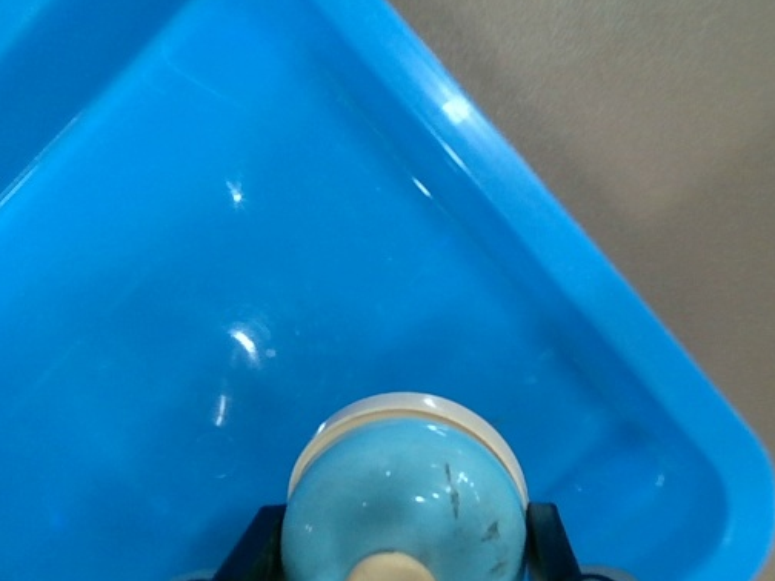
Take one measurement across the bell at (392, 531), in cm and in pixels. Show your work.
Physical size ≈ 5.4 cm
Edge pixels: (283, 527), (526, 536)
Size in the image = √((526 − 283)² + (536 − 527)²) = 243 px
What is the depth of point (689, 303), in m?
0.19
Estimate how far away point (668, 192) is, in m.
0.19
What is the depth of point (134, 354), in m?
0.20
